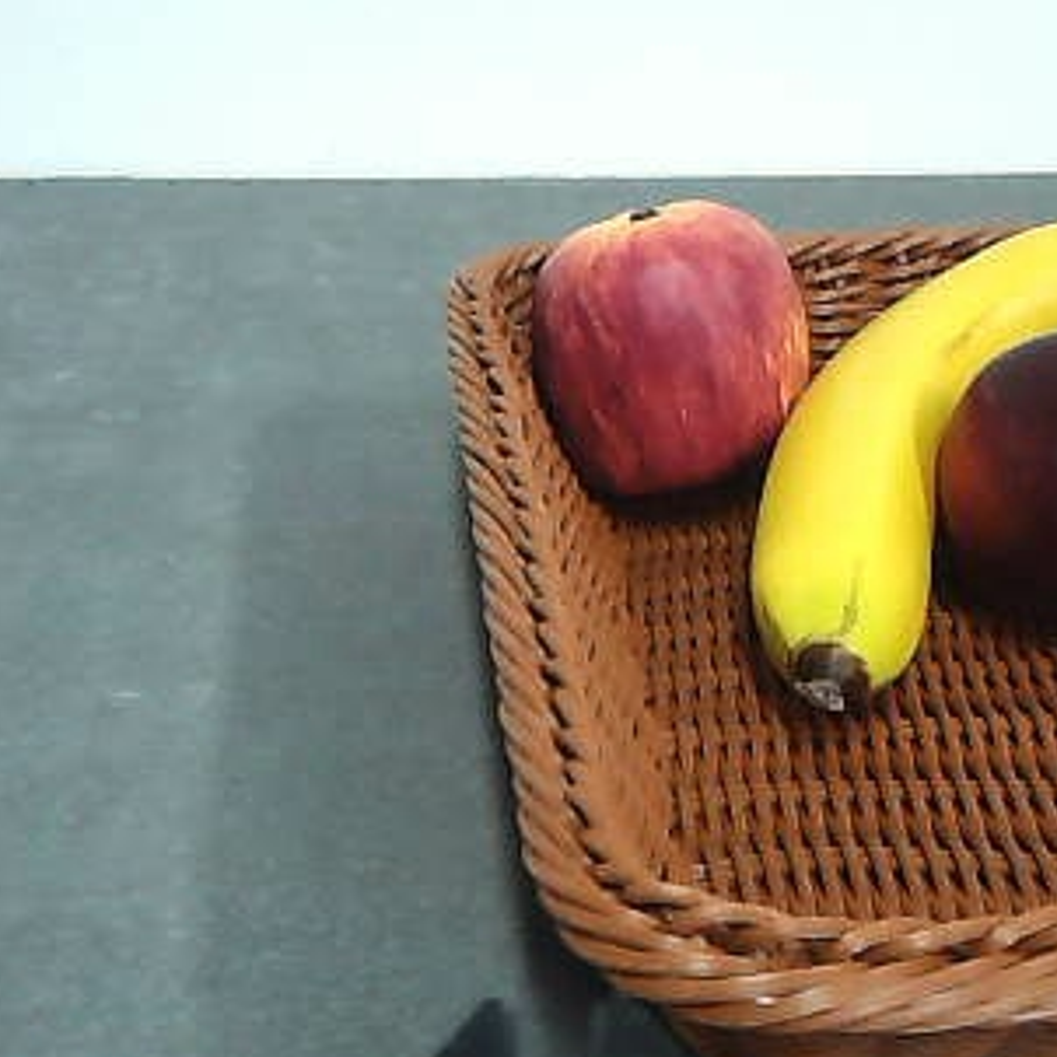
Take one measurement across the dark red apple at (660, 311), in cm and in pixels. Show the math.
Real span ≈ 7.0 cm
Opposite edges: (627, 212), (715, 477)
Span in the image = √((715 - 627)² + (477 - 212)²) = 279 px
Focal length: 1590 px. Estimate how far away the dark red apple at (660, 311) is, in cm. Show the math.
Distance from the camera = focal length · real span / span in the image = 1590 · 7.0 / 279 = 39.9 cm
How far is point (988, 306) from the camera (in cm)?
40.9
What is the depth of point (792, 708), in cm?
34.9
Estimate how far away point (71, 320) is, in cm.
55.5
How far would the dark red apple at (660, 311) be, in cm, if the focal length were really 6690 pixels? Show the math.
Distance from the camera = focal length · real span / span in the image = 6690 · 7.0 / 279 = 167.8 cm
